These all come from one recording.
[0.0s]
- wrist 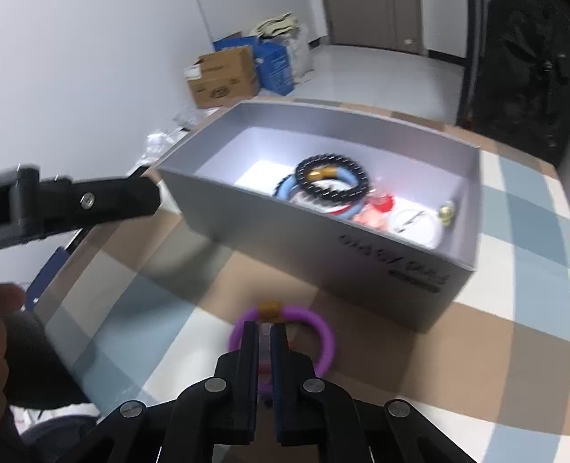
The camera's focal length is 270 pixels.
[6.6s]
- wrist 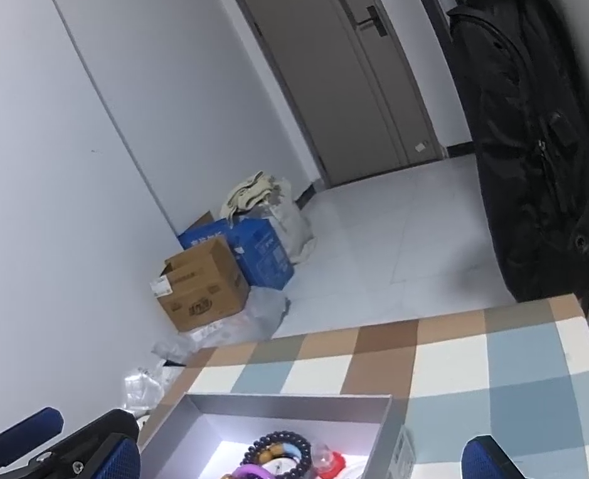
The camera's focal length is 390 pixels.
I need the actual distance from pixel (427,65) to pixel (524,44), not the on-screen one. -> 209.9cm
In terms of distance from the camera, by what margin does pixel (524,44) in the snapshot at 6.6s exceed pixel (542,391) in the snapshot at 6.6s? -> 11.2cm
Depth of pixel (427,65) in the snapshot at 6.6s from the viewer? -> 214.4cm
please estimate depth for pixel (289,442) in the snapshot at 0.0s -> 5.9cm
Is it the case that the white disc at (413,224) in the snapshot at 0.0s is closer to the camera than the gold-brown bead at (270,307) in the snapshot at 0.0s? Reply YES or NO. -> NO
